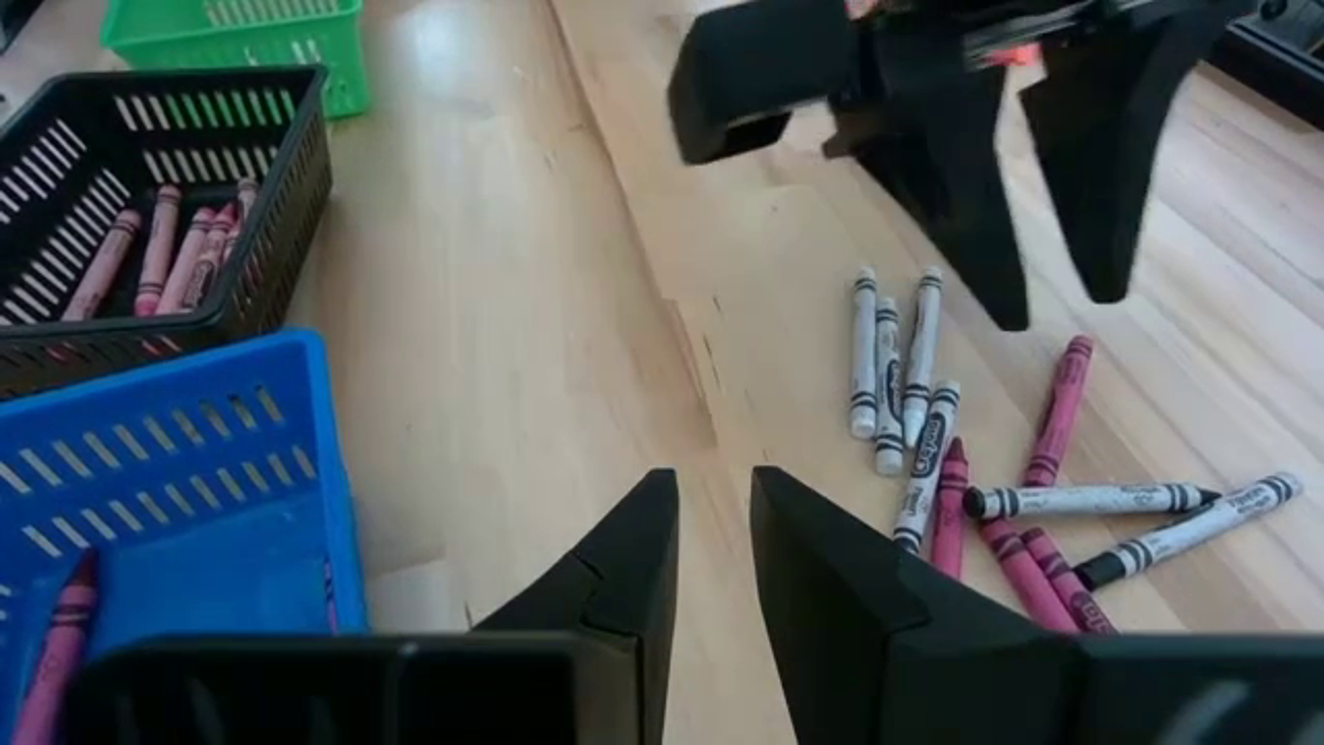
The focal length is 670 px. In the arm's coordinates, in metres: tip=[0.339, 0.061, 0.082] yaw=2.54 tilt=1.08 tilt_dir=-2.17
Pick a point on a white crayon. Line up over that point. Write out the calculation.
White crayon: at (865, 282)
Where the gripper would land: (697, 678)
Gap right in the picture ≈ 0.074 m
Gap up in the picture ≈ 0.152 m
Picture right, in the arm's axes = (cos(yaw), sin(yaw)) = (cos(2.54), sin(2.54)) = (-0.824, 0.566)
Picture up, in the arm's axes = (-sin(yaw), cos(yaw)) = (-0.566, -0.824)
Move = gap right × picture right + gap up × picture up = 0.074 × (-0.824, 0.566) + 0.152 × (-0.566, -0.824) = (-0.147, -0.083) m
Goal = tip + move = (0.339, 0.061) + (-0.147, -0.083) = (0.192, -0.022) m
Distance to move = √((-0.147)² + (-0.083)²) = 0.169 m
Lined up before moving (within 0.02 m)? 0.169 ≥ 0.02, so no
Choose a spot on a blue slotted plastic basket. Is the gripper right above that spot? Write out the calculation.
Blue slotted plastic basket: at (172, 466)
Where the gripper would land: (697, 678)
Gap right in the picture ≈ -0.147 m
Gap up in the picture ≈ 0.046 m
Picture right, in the arm's axes = (cos(yaw), sin(yaw)) = (cos(2.54), sin(2.54)) = (-0.824, 0.566)
Picture up, in the arm's axes = (-sin(yaw), cos(yaw)) = (-0.566, -0.824)
Move = gap right × picture right + gap up × picture up = -0.147 × (-0.824, 0.566) + 0.046 × (-0.566, -0.824) = (0.095, -0.121) m
Goal = tip + move = (0.339, 0.061) + (0.095, -0.121) = (0.434, -0.060) m
Distance to move = √(0.095² + (-0.121)²) = 0.154 m
Lined up (within 0.02 m)? 0.154 ≥ 0.02, so no
